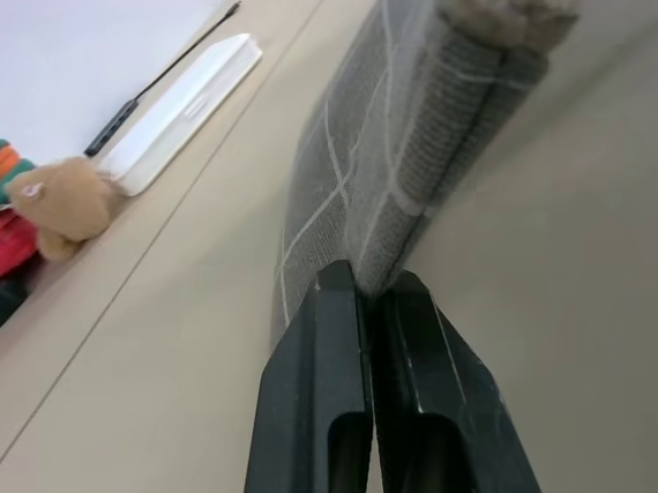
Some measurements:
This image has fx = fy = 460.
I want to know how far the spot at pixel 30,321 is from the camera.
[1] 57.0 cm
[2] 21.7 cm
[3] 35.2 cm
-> 3
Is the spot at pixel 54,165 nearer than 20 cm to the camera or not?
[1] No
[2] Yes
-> 1
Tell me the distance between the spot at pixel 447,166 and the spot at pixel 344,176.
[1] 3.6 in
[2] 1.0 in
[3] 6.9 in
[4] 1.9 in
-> 4
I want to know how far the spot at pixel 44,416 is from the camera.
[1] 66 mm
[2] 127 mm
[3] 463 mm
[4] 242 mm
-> 4
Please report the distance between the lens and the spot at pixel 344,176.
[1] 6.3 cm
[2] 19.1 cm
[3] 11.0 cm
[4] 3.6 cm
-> 3
